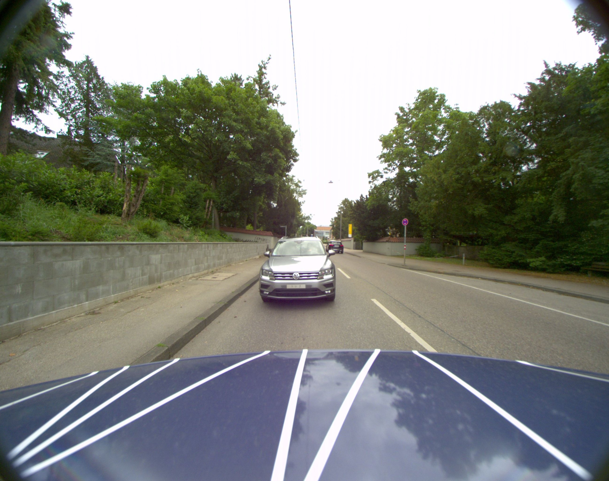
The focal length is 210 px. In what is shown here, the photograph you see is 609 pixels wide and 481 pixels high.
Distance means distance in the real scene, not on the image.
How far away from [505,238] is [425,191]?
5664mm

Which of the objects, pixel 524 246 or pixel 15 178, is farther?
pixel 524 246

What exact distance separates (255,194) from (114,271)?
15676mm

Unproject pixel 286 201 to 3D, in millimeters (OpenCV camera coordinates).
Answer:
(-2510, -5336, 27523)

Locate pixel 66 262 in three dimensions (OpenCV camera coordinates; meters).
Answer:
(-3.90, 0.31, 3.48)

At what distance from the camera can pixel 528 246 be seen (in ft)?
38.2

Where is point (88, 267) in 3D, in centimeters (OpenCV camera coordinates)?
(-390, 45, 383)

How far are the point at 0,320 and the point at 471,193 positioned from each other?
20.7 m

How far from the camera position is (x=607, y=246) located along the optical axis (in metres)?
9.10

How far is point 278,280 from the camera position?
4.67m

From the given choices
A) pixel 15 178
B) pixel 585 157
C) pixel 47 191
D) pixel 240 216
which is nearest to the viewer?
pixel 15 178

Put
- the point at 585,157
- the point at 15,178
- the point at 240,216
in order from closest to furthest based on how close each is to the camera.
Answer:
the point at 15,178
the point at 585,157
the point at 240,216

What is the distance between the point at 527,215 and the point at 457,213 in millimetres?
3254

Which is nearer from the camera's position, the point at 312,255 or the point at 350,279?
the point at 312,255

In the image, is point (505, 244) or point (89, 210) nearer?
point (89, 210)

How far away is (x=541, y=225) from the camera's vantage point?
462 inches

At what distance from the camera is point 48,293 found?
3246 millimetres

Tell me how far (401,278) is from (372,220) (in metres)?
17.0

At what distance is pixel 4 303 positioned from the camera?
278cm

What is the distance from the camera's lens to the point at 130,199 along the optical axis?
7.76m

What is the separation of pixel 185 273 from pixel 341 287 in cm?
519

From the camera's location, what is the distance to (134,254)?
4874 mm

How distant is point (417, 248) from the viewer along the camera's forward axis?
2252 centimetres
